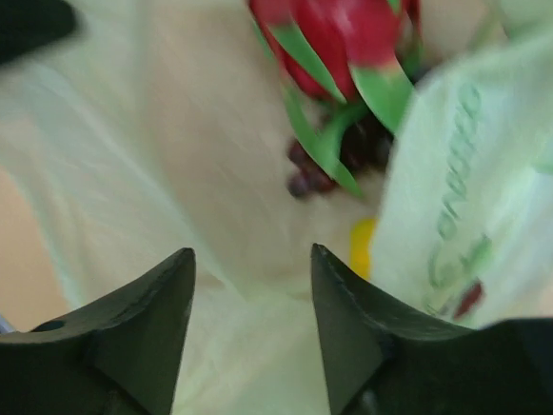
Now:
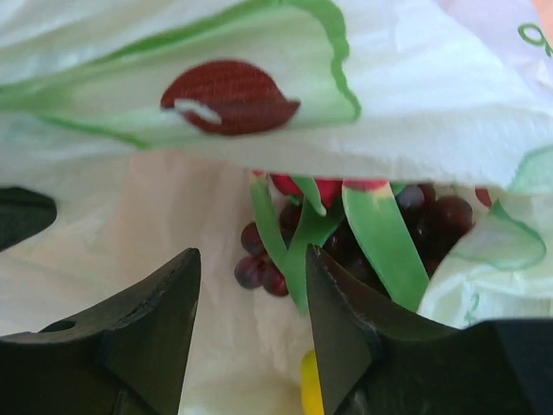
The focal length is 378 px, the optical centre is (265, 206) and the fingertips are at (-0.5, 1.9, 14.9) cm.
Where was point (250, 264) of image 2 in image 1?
[299, 177]
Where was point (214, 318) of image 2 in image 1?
[270, 221]
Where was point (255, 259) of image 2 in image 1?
[302, 172]
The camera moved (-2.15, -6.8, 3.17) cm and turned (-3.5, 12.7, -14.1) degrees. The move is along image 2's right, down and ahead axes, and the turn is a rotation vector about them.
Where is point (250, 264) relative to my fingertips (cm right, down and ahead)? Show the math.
Same point in image 1: (299, 177)
Lens distortion: small
Without the rotation = (299, 177) rotated by (3.5, -12.7, 14.1) degrees = (225, 153)
Disparity in y = 153 - 264 = -111 px
Pixels from centre = 153 - 206 = -53 px
Depth = (focal length * move down - pixels from centre * move ahead) / disparity = (378 * (-6.8) - (-53) * 3.17) / (-111) = (-2570.4 - (-168.01)) / (-111) = -2402.39 / (-111) = 21.6 cm
Right of the camera = (x - centre x) * depth / focal length = (250 - 265) * 21.6 / 378 = -0.9 cm
Down from the camera = (y - centre y) * depth / focal length = (264 - 206) * 21.6 / 378 = 3.3 cm
From the fingertips = (right, down, depth) - fingertips = (-0.9, 3.3, 21.6) - (-0.5, 1.9, 14.9) = (-0.4, 1.4, 6.7) cm
Between the fingers? no
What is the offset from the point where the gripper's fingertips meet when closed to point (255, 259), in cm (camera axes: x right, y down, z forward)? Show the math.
Same point in image 1: (302, 172)
Lens distortion: small
Without the rotation = (302, 172) rotated by (3.5, -12.7, 14.1) degrees = (229, 148)
Disparity in y = 148 - 259 = -111 px
Pixels from centre = 148 - 206 = -58 px
Depth = (focal length * move down - pixels from centre * move ahead) / disparity = (378 * (-6.8) - (-58) * 3.17) / (-111) = (-2570.4 - (-183.86)) / (-111) = -2386.54 / (-111) = 21.5 cm
Right of the camera = (x - centre x) * depth / focal length = (255 - 265) * 21.5 / 378 = -0.6 cm
Down from the camera = (y - centre y) * depth / focal length = (259 - 206) * 21.5 / 378 = 3.0 cm
From the fingertips = (right, down, depth) - fingertips = (-0.6, 3.0, 21.5) - (-0.5, 1.9, 14.9) = (-0.1, 1.1, 6.6) cm
Between the fingers? no
